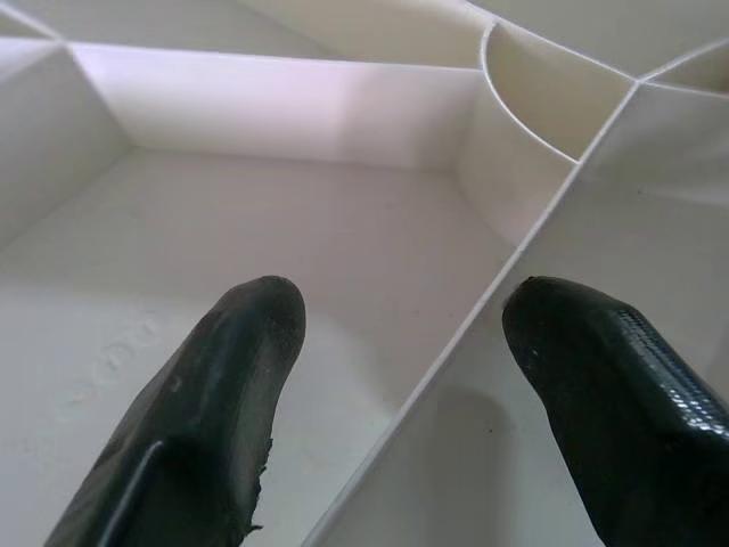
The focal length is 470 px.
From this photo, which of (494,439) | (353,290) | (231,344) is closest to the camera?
(231,344)

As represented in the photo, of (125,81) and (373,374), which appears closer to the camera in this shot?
(373,374)

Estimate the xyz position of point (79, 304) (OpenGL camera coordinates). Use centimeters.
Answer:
(-8.1, -0.9, -12.9)

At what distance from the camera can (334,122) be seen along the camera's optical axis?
0.535 ft

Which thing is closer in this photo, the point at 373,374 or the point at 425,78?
the point at 373,374

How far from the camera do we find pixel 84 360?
11.9 cm

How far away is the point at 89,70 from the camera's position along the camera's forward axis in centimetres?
15.8

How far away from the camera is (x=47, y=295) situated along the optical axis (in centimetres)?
13.1

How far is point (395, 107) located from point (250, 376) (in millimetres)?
118

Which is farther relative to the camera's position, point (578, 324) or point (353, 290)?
point (353, 290)

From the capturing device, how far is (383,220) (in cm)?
15.2

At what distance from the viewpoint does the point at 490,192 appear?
148 millimetres

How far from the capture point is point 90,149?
0.531 ft

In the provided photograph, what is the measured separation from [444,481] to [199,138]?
0.471ft

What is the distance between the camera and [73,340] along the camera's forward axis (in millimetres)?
123

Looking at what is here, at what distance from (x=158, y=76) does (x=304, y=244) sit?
8.1 cm

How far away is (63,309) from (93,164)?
0.061 m

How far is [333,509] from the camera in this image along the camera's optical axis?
0.084 meters

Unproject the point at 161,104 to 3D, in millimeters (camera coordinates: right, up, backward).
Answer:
(-74, 60, -165)

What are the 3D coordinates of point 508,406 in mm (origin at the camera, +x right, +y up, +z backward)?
(30, -28, -97)

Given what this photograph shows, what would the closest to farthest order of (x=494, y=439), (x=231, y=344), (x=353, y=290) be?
(x=231, y=344), (x=494, y=439), (x=353, y=290)

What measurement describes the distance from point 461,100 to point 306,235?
0.067 meters

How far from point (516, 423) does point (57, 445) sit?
10.5 centimetres
